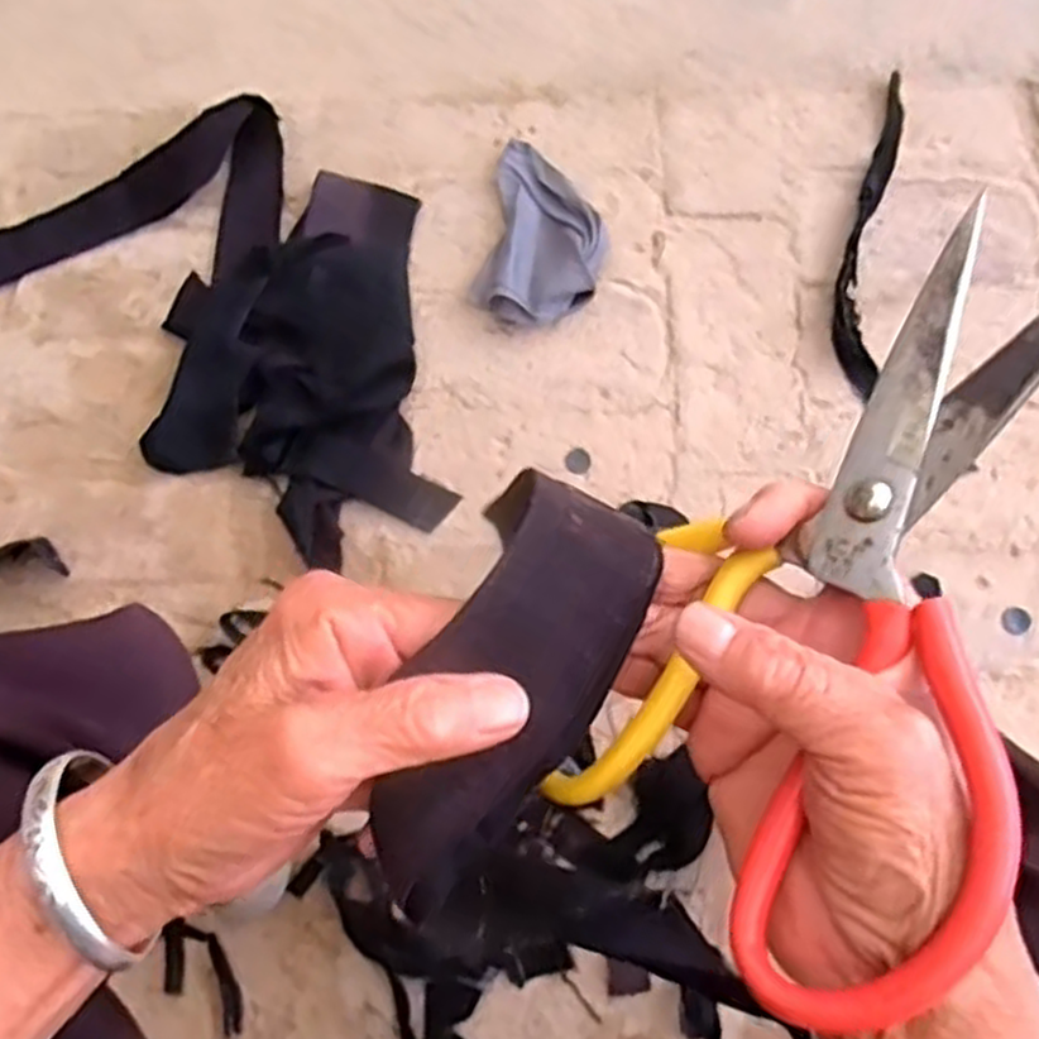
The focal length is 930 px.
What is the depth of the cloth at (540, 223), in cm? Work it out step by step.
Edges: (532, 145), (497, 319)
Real size ~ 16.1 cm
Size in pixels = sqrt((532 - 497)**2 + (319 - 145)**2) = 177 px
Depth = focal length * real size / size in pixels = 930 * 16.1 / 177 = 84.6 cm
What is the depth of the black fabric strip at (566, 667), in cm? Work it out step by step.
Edges: (612, 509), (393, 902)
Real size ~ 12.3 cm
Size in pixels = sqrt((612 - 393)**2 + (902 - 509)**2) = 450 px
Depth = focal length * real size / size in pixels = 930 * 12.3 / 450 = 25.4 cm
